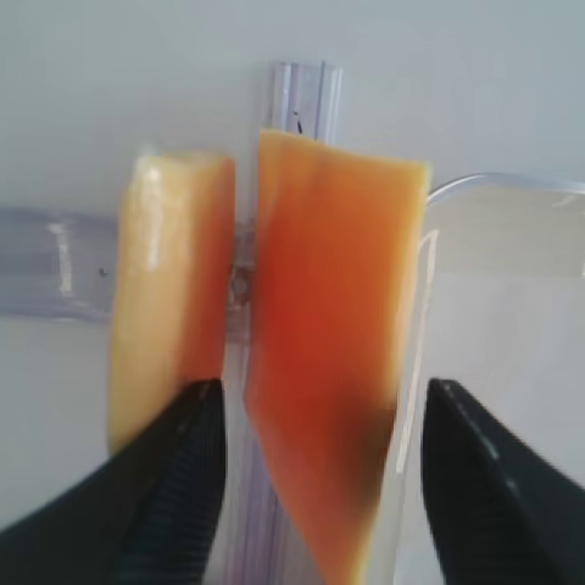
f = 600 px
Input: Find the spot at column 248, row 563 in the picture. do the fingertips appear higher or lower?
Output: The fingertips are higher in the picture.
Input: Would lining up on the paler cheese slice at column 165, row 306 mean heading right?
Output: Nope.
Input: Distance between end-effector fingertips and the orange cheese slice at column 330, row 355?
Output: The fingertips are 0.011 meters from the orange cheese slice at column 330, row 355.
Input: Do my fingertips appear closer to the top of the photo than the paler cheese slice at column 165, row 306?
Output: Nope.
